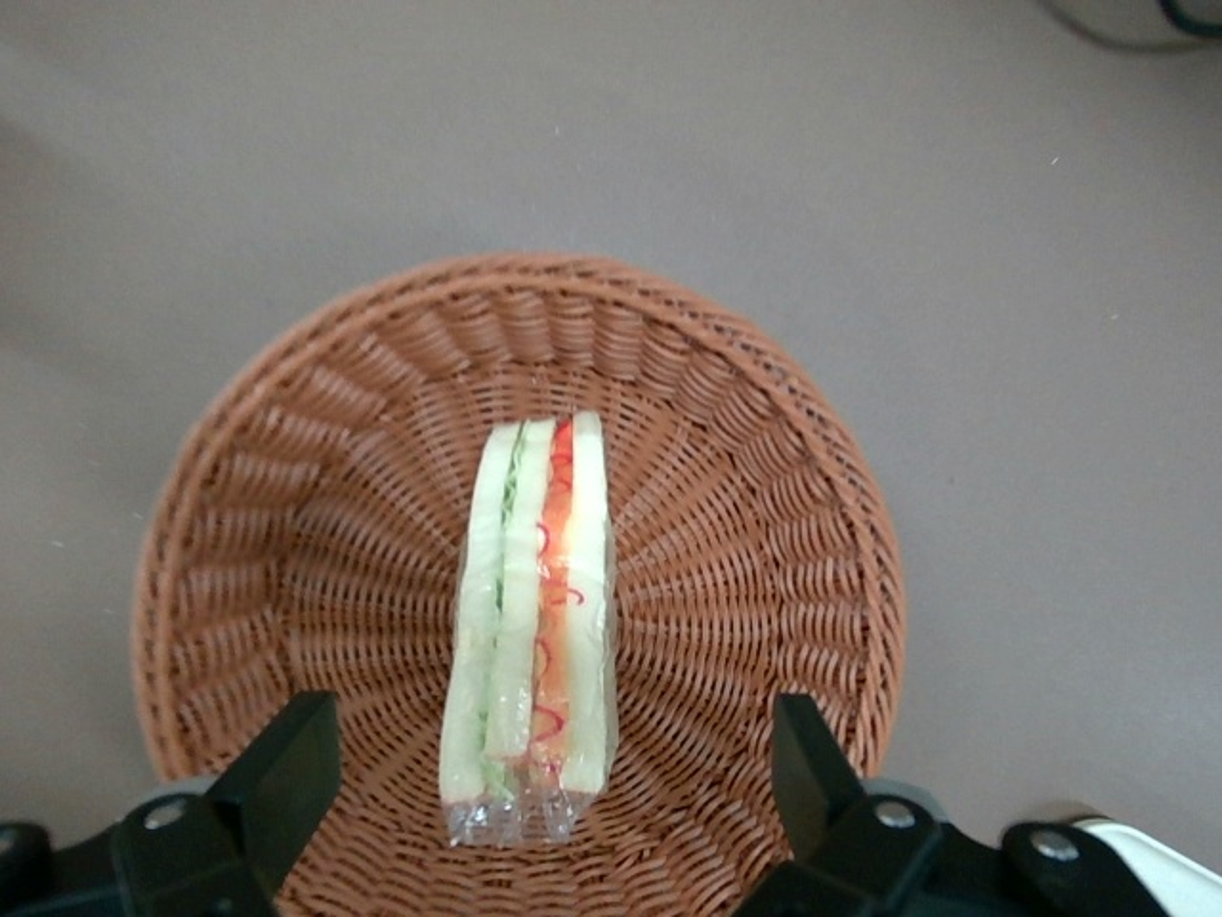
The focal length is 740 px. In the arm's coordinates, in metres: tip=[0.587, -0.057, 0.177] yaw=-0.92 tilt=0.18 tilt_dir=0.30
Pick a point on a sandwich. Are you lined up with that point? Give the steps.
Sandwich: at (529, 629)
Where the gripper would land: (563, 637)
Error right in the picture ≈ -0.011 m
Error up in the picture ≈ 0.002 m
Picture right, in the arm's axes = (cos(yaw), sin(yaw)) = (cos(-0.92), sin(-0.92)) = (0.606, -0.796)
Picture up, in the arm's axes = (-sin(yaw), cos(yaw)) = (0.796, 0.606)
Move = error right × picture right + error up × picture up = -0.011 × (0.606, -0.796) + 0.002 × (0.796, 0.606) = (-0.005, 0.010) m
New position = tip + move = (0.587, -0.057) + (-0.005, 0.010) = (0.582, -0.047) m
Distance to move = √((-0.005)² + 0.010²) = 0.011 m
Lined up (within 0.02 m)? 0.011 < 0.02, so yes
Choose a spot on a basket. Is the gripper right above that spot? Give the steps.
Basket: at (249, 518)
Where the gripper would land: (563, 637)
Error right in the picture ≈ -0.127 m
Error up in the picture ≈ 0.034 m
Picture right, in the arm's axes = (cos(yaw), sin(yaw)) = (cos(-0.92), sin(-0.92)) = (0.606, -0.796)
Picture up, in the arm's axes = (-sin(yaw), cos(yaw)) = (0.796, 0.606)
Move = error right × picture right + error up × picture up = -0.127 × (0.606, -0.796) + 0.034 × (0.796, 0.606) = (-0.050, 0.122) m
New position = tip + move = (0.587, -0.057) + (-0.050, 0.122) = (0.537, 0.065) m
Distance to move = √((-0.050)² + 0.122²) = 0.132 m
Lined up (within 0.02 m)? 0.132 ≥ 0.02, so no
